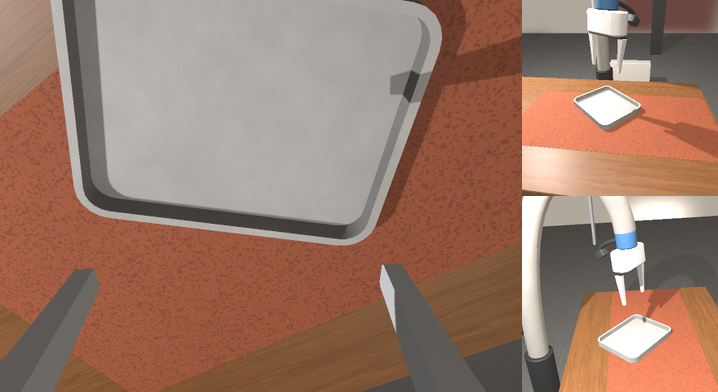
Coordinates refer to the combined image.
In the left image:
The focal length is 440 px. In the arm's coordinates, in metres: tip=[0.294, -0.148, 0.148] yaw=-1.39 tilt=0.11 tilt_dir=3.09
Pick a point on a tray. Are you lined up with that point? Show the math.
Tray: at (242, 110)
Where the gripper would land: (252, 112)
Gap right in the image: about -0.007 m
Gap up in the image: about 0.002 m
Image right, in the arm's axes = (cos(yaw), sin(yaw)) = (cos(-1.39), sin(-1.39)) = (0.180, -0.984)
Image up, in the arm's axes = (-sin(yaw), cos(yaw)) = (0.984, 0.180)
Move = gap right * image right + gap up * image up = -0.007 * (0.180, -0.984) + 0.002 * (0.984, 0.180) = (0.001, 0.007) m
New position = tip + move = (0.294, -0.148) + (0.001, 0.007) = (0.295, -0.141) m
Length of the move = sqrt(0.001^2 + 0.007^2) = 0.007 m
Lined up (within 0.02 m)? 0.007 < 0.02, so yes
